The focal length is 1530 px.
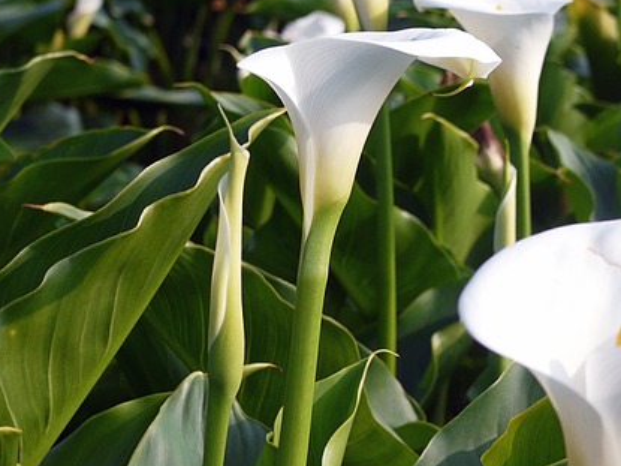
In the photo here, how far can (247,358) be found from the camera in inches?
51.7

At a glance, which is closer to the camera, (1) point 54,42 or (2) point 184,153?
(2) point 184,153

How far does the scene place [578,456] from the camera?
71cm

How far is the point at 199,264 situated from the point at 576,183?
52cm

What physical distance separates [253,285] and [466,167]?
0.45 meters

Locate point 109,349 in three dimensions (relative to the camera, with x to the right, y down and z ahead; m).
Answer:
(-0.14, 0.08, 1.12)

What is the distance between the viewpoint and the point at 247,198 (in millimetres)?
1667

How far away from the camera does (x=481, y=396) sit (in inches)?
46.0

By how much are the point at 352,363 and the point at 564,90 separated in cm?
84

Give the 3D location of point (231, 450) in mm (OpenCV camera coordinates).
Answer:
(-58, 160, 1138)

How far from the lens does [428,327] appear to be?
1507 millimetres

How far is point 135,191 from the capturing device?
126 centimetres

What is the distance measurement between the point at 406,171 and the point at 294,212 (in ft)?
0.66

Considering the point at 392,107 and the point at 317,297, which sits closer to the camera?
the point at 317,297

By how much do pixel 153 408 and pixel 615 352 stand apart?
1.82 ft

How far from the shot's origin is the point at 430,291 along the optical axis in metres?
1.51

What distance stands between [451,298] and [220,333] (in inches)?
24.0

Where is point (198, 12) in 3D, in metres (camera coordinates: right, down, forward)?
(-0.25, -0.49, 3.39)

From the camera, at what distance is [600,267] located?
759 mm

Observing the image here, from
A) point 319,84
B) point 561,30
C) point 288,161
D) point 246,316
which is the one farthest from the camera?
point 561,30

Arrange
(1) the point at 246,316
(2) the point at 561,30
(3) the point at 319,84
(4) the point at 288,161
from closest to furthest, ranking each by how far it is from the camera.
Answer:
1. (3) the point at 319,84
2. (1) the point at 246,316
3. (4) the point at 288,161
4. (2) the point at 561,30

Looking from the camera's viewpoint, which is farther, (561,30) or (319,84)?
(561,30)

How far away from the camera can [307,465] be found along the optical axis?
1100mm
